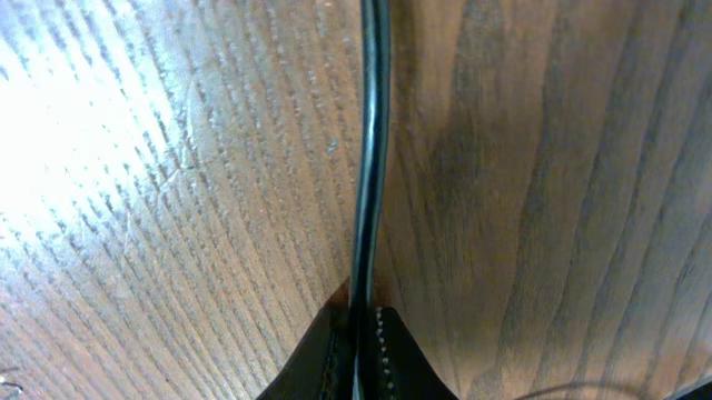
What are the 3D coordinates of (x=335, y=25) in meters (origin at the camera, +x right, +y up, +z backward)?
(-0.004, 0.031, -0.064)

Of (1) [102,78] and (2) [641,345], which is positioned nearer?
(1) [102,78]

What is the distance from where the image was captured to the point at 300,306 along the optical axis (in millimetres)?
93

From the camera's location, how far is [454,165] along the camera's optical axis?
7.8 cm

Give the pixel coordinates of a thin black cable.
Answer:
[371,145]

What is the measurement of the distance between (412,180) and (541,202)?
1.27 inches

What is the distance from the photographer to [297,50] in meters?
0.065

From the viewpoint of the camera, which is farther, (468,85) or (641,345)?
(641,345)

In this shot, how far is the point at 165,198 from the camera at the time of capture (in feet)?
0.249

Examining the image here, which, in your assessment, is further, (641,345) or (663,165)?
(641,345)

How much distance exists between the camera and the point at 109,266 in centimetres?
8.2

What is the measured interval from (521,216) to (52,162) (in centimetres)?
10.1

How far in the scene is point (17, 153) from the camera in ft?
0.225

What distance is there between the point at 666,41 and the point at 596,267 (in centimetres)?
5.6

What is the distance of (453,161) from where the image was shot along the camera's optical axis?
3.06 inches

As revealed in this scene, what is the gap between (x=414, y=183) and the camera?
0.079 m

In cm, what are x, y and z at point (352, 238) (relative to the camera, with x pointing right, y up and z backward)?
(-0.2, -0.9, -8.5)

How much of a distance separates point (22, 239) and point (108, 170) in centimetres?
2.7
